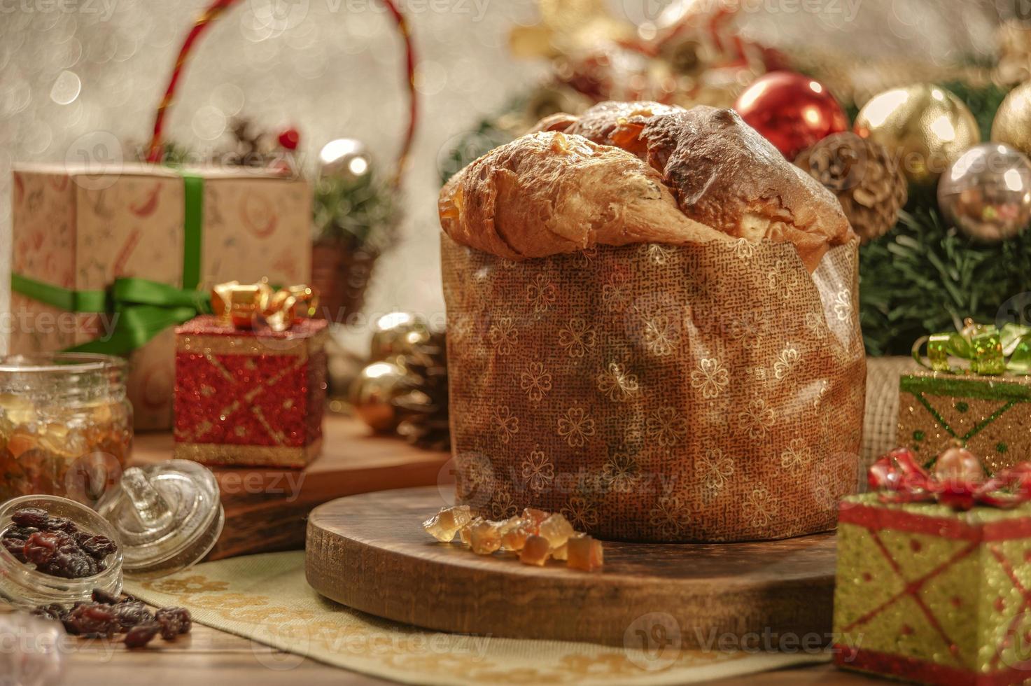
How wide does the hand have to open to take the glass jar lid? 0.05 m
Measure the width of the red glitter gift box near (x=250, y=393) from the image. 0.06 m
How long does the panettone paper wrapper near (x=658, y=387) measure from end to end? 0.16 m
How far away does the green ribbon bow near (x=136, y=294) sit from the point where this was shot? 0.85 m
